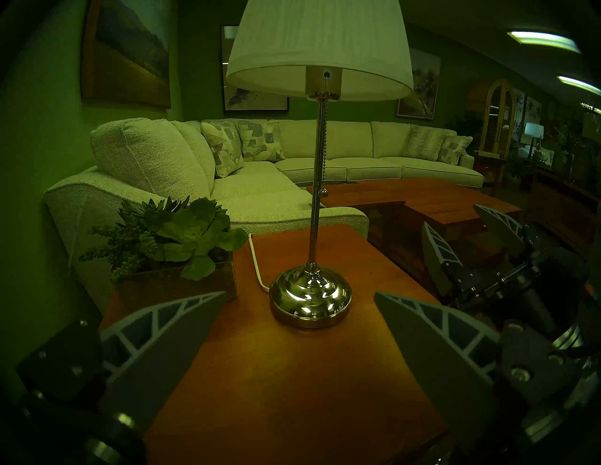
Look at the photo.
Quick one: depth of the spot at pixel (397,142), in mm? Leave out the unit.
2897
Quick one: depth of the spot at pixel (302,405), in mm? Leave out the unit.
252
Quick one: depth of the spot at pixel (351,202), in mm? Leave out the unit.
919
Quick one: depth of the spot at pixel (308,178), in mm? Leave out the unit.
2172
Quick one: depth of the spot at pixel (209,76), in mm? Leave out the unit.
2252
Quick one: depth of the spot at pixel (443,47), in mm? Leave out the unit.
2771
